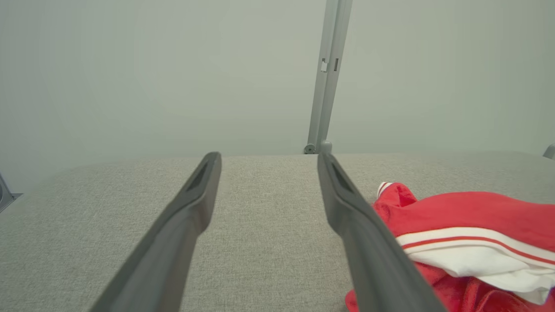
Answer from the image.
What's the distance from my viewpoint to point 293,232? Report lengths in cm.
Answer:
approx. 28.5 centimetres
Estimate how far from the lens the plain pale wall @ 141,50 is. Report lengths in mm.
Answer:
approx. 568 millimetres
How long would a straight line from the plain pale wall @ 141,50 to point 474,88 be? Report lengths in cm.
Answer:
approx. 98.9 centimetres
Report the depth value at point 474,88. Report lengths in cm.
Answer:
approx. 78.9 centimetres
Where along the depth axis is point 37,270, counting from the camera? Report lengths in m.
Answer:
approx. 0.221 metres
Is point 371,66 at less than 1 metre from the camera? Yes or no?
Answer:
yes
